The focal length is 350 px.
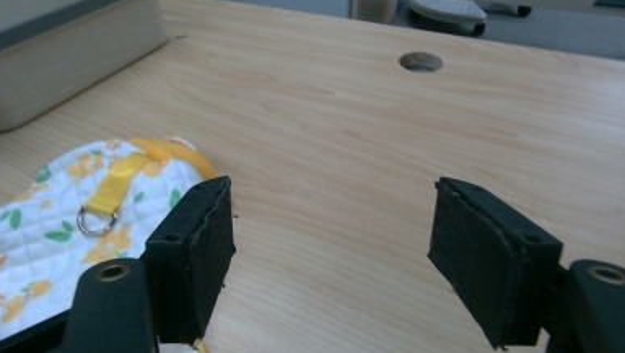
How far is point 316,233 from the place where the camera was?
0.245 metres

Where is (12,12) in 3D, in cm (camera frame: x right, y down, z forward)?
(-40.6, -22.2, 46.4)

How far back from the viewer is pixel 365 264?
0.743ft

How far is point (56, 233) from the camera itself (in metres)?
0.201

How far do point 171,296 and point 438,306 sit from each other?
0.584 feet

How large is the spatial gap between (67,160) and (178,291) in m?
0.226

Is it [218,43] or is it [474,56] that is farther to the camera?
[218,43]

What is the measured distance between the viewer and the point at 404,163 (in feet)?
0.955

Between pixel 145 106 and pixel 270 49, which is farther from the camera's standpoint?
pixel 270 49

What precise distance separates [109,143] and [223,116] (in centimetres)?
12.4

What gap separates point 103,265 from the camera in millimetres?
65

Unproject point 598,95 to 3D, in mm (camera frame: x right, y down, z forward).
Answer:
(275, -78, 348)

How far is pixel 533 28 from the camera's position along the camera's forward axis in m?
1.658

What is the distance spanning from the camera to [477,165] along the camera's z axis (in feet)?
0.938

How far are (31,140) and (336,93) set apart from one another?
1.004ft

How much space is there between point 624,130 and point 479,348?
25.2cm

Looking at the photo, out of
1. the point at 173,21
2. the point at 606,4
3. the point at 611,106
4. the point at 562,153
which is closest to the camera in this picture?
the point at 562,153

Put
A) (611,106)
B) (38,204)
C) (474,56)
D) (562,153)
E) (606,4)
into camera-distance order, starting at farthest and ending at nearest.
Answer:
(606,4) → (474,56) → (611,106) → (562,153) → (38,204)

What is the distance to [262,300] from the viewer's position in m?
0.212

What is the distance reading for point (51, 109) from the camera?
1.222 ft

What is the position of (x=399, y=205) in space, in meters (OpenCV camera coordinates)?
(0.063, 0.021, 0.260)

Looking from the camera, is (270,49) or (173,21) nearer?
(270,49)

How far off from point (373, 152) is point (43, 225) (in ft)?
0.783
